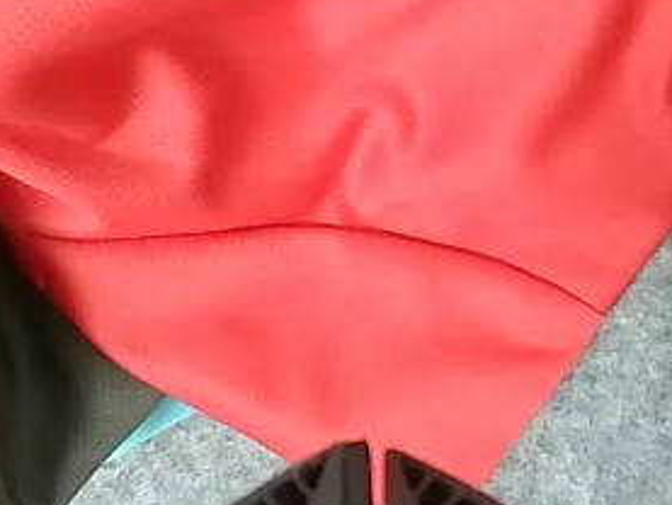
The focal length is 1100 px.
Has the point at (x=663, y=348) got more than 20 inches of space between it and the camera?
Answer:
No
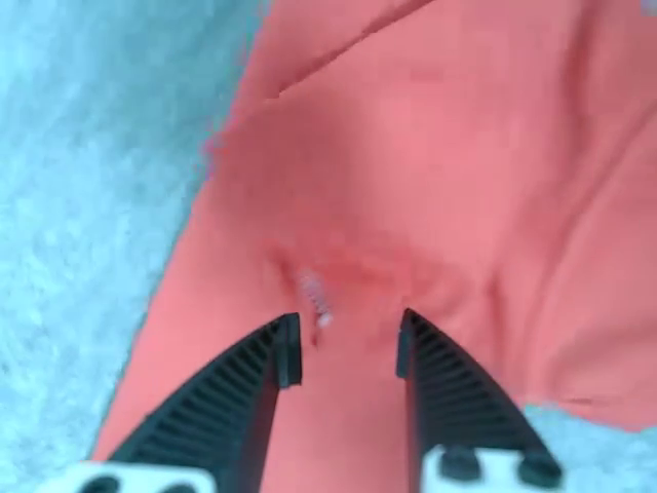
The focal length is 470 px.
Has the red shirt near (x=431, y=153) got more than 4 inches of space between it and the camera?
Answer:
Yes
